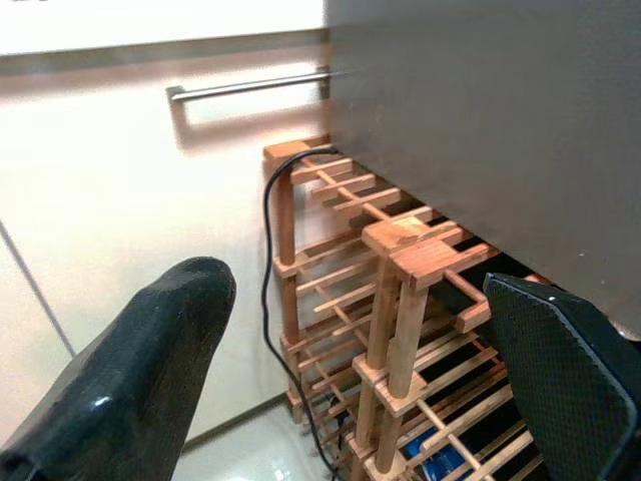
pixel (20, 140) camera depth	355 mm
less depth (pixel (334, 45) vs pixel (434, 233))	pixel (434, 233)
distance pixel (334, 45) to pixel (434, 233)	227 mm
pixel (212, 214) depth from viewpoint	496 mm
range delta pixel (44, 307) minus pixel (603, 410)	386 mm
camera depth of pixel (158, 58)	374 mm
